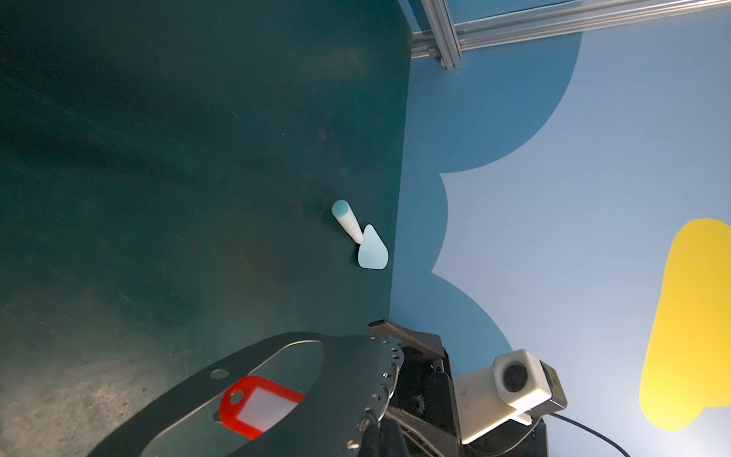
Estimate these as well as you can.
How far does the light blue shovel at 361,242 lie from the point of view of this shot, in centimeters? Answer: 50.1
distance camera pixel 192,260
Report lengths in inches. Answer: 10.1
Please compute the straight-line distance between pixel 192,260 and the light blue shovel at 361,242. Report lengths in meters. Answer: 0.281
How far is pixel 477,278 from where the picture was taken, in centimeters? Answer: 64.4
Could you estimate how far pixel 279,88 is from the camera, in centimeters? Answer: 33.7
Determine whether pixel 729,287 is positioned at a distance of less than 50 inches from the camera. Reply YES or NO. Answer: YES.
